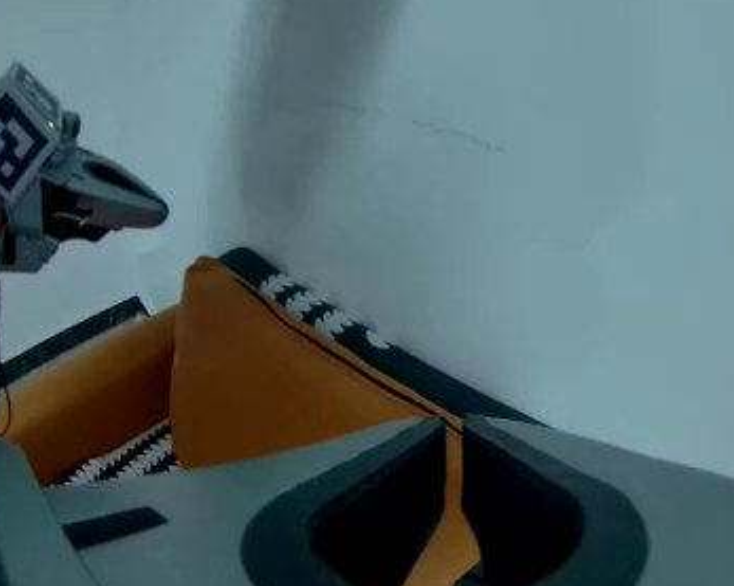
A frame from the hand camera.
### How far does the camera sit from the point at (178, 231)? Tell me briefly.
Estimated at 88.5 cm.

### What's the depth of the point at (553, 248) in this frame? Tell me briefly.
Approximately 24.1 cm.

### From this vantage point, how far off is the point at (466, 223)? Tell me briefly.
Roughly 29.0 cm.

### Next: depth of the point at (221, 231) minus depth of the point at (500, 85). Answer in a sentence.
The point at (221, 231) sits 46.9 cm further back.

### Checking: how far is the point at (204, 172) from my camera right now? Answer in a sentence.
It's about 63.3 cm away.

